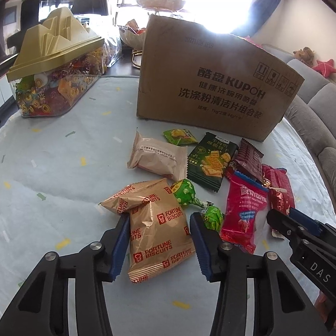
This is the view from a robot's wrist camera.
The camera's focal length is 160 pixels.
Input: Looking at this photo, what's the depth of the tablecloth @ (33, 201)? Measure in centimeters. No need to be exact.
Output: 12 cm
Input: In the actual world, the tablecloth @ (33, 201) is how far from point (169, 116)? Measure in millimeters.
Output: 206 mm
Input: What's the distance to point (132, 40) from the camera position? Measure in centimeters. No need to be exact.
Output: 32 cm
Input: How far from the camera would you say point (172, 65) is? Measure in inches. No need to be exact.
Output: 6 in
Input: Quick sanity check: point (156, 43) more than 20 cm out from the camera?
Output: No
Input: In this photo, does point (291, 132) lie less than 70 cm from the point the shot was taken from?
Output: Yes
